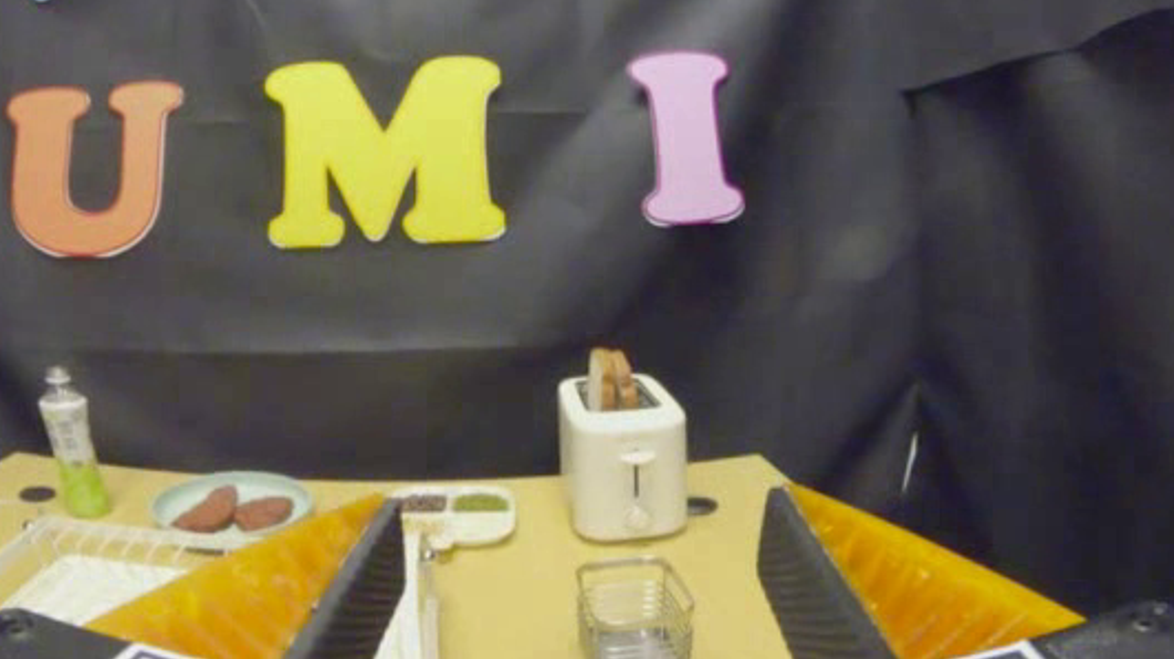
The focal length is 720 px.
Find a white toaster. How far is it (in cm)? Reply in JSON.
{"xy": [624, 456], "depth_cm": 70.5}
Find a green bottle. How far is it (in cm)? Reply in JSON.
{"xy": [71, 445], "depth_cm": 64.1}
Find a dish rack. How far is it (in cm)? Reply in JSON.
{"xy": [60, 562], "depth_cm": 48.9}
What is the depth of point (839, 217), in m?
1.135
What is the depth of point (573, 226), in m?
1.068
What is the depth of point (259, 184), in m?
0.974
